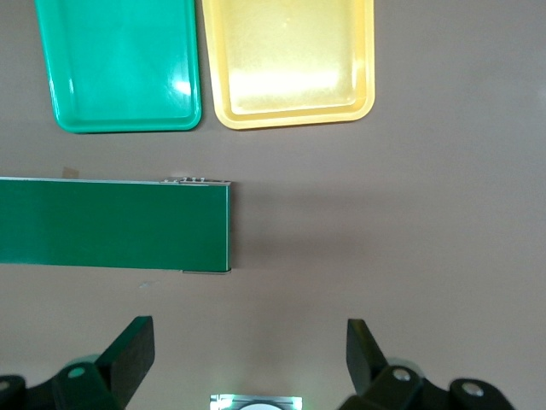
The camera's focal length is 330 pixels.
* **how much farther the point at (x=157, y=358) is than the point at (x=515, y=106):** 12 centimeters
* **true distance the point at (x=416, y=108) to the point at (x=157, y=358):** 70 centimeters
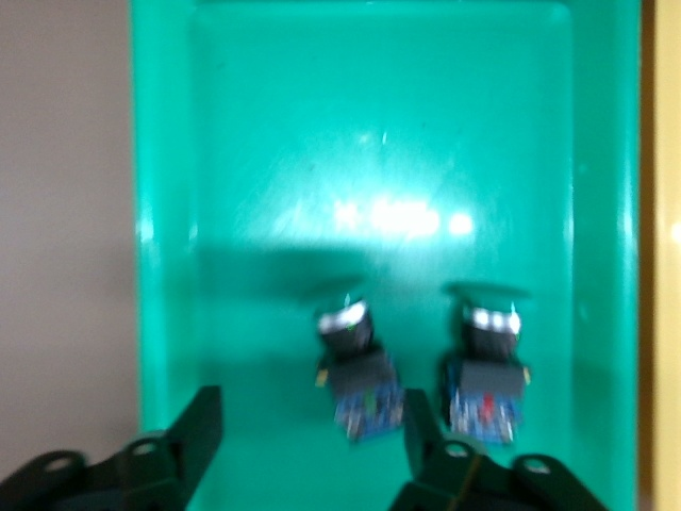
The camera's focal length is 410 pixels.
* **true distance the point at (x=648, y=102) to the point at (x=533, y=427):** 18 centimeters
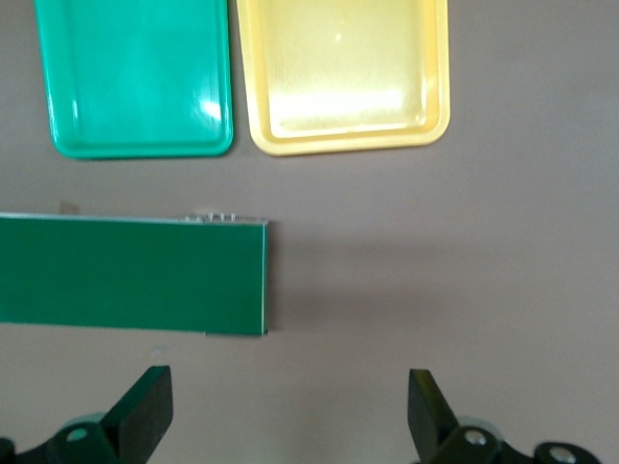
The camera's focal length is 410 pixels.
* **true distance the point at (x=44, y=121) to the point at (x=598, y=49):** 77 centimeters
